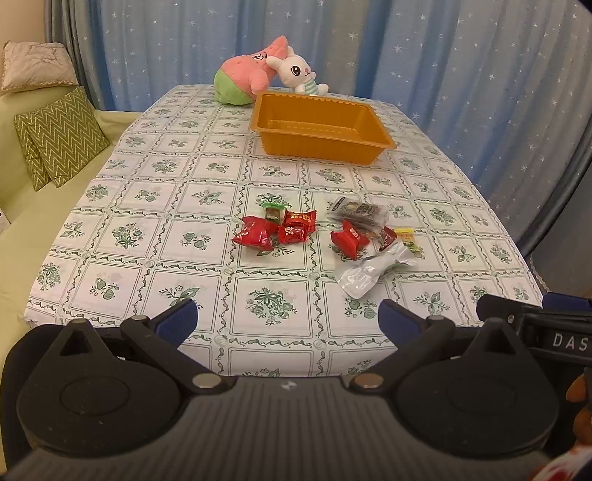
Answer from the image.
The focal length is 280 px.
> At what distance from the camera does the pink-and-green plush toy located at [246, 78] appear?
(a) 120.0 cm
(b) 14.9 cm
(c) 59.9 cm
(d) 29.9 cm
(c)
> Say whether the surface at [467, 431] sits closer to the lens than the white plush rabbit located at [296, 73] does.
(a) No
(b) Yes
(b)
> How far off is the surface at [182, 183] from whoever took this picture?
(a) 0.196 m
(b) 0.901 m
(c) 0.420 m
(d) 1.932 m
(c)
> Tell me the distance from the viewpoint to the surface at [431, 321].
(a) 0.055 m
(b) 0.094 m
(b)
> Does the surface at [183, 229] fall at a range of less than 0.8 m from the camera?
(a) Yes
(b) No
(a)
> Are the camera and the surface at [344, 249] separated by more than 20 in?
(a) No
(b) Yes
(a)
